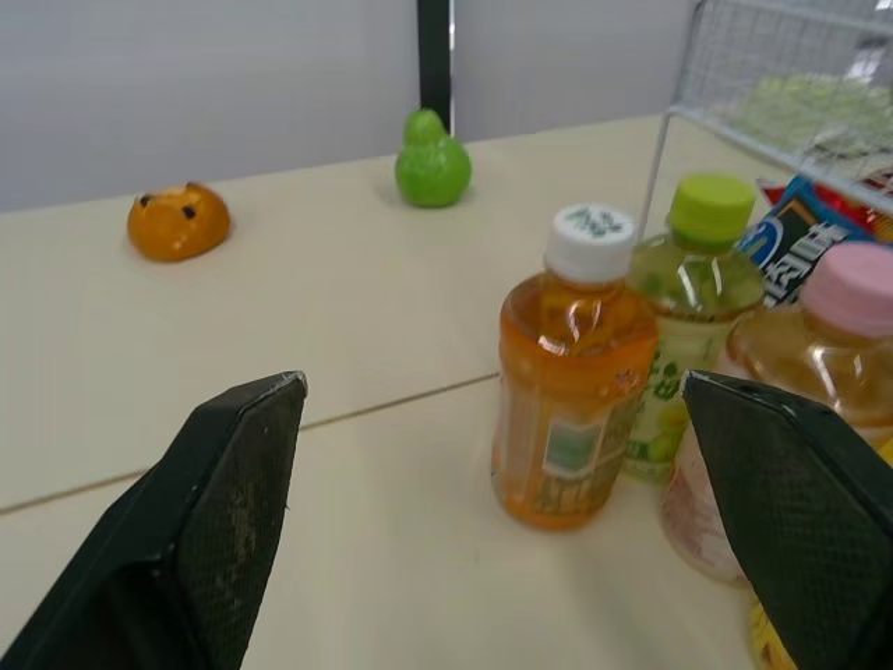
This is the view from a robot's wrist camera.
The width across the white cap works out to 2.8 cm.
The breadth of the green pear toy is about 6.6 cm.
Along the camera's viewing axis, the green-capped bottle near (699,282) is 22.0 cm out.
